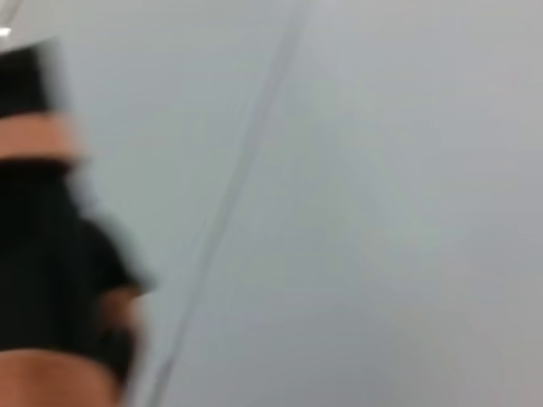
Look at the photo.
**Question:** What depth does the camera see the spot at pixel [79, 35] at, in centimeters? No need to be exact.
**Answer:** approx. 81 centimeters

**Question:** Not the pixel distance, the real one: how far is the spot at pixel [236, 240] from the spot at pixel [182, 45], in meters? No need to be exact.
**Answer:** approx. 0.23 meters

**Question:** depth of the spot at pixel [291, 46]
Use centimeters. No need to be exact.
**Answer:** approx. 67 centimeters

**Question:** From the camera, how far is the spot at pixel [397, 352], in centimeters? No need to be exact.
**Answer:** approx. 52 centimeters

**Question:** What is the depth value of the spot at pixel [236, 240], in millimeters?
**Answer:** approx. 623 millimeters

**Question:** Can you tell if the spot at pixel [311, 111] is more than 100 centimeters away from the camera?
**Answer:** no

